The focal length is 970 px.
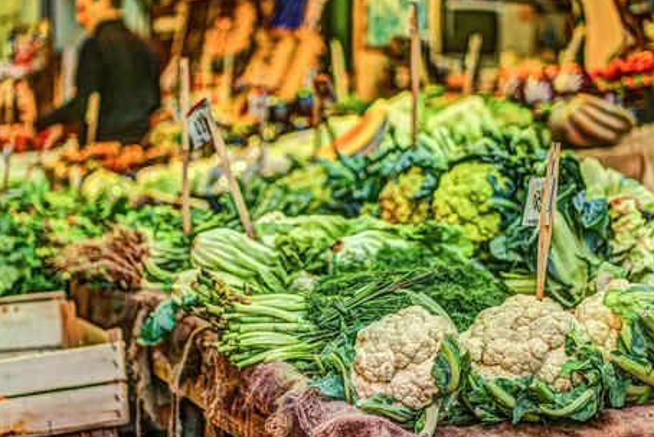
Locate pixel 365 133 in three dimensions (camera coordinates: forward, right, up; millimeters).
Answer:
(5857, 230, 513)

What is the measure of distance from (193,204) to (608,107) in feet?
7.44

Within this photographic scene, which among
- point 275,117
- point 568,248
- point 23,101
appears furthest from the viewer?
point 23,101

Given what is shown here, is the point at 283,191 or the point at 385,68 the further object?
the point at 385,68

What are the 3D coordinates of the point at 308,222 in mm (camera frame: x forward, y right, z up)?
(4072, -75, -18)

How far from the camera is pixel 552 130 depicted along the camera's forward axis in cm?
474

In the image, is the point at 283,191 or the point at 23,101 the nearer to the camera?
the point at 283,191

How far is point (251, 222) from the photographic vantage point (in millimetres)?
4365

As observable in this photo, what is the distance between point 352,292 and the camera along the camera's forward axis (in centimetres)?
303

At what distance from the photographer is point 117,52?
891 cm

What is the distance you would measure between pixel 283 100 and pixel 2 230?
266cm

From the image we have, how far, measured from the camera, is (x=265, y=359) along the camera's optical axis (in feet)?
9.48

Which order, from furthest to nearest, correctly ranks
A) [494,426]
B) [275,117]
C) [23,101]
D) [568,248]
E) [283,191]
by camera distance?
[23,101], [275,117], [283,191], [568,248], [494,426]

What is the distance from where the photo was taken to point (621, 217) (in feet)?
12.0

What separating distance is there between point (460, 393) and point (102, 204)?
3.59m

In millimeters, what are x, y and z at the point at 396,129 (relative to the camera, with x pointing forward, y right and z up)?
(5523, 398, 508)

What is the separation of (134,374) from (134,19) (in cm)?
634

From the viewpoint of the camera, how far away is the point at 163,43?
387 inches

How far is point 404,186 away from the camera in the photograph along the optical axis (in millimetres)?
4131

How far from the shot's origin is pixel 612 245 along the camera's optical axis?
11.8 ft

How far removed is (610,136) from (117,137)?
16.9 feet

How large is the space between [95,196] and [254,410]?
3794mm
